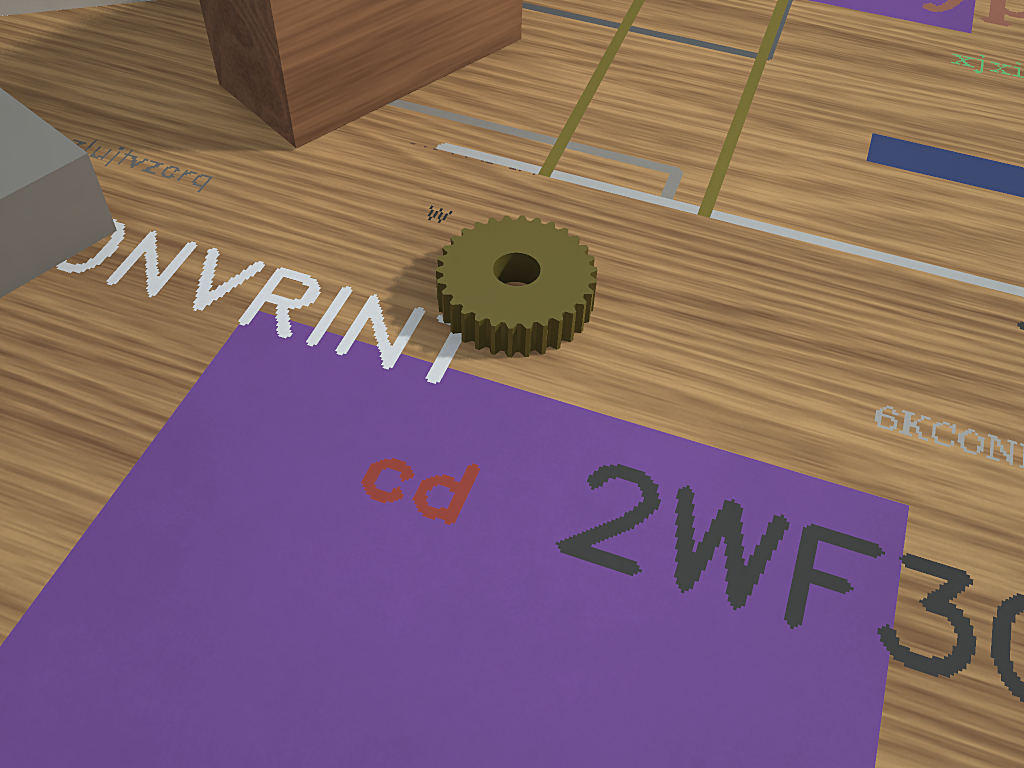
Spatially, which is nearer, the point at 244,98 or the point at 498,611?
the point at 498,611

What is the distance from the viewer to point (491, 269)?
230 millimetres

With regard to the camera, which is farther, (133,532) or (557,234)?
(557,234)

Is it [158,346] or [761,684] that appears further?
[158,346]

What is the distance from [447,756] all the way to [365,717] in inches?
0.63

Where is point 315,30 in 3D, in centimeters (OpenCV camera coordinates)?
(-5.0, -8.9, 25.2)

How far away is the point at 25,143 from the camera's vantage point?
0.233 m

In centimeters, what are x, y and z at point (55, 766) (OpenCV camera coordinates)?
(-7.6, 6.4, 16.7)

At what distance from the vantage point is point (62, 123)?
0.908 ft

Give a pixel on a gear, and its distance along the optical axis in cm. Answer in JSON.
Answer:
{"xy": [516, 308], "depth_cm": 22.3}

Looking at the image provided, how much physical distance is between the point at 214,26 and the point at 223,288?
3.21 inches

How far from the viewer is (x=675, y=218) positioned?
0.258 meters

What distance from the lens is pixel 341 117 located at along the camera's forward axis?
27.6cm

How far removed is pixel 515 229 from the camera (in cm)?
23.9

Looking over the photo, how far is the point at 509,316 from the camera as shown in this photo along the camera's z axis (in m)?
0.221

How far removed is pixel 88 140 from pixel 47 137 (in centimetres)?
3.9

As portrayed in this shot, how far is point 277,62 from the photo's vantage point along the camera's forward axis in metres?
0.252
